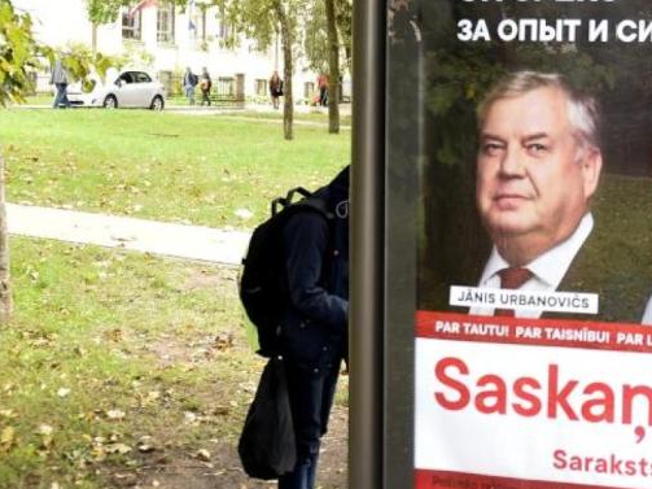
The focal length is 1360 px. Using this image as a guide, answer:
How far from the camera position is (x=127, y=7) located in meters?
24.1

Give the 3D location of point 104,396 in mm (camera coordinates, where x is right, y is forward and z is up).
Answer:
(-1321, 8197, -905)

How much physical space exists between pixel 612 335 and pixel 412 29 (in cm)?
109

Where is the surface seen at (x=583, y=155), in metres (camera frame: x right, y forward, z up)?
(0.76, 3.94, 0.26)

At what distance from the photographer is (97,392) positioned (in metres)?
8.26

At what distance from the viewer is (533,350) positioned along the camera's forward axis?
4003 mm

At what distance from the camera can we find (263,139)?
29667mm

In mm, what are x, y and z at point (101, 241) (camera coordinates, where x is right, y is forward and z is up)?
(-2267, 13878, 28)

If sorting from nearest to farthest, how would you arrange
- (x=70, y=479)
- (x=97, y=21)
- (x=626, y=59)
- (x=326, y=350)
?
(x=626, y=59) < (x=326, y=350) < (x=70, y=479) < (x=97, y=21)

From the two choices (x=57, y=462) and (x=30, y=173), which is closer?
(x=57, y=462)

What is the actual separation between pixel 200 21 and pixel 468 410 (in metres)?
62.0

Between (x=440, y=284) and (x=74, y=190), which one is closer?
(x=440, y=284)

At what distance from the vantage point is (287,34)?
30820 mm

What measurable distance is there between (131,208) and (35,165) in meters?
3.37

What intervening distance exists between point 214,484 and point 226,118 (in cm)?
3217

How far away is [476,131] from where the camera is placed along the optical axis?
160 inches

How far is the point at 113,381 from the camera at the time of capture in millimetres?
8548

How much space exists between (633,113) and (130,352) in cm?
617

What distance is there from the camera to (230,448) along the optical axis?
289 inches

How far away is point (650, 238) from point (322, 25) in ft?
132

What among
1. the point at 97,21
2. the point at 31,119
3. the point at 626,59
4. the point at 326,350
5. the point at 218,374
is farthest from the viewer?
the point at 31,119

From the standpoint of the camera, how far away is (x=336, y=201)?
4.96m

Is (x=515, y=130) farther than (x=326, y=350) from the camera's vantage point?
No
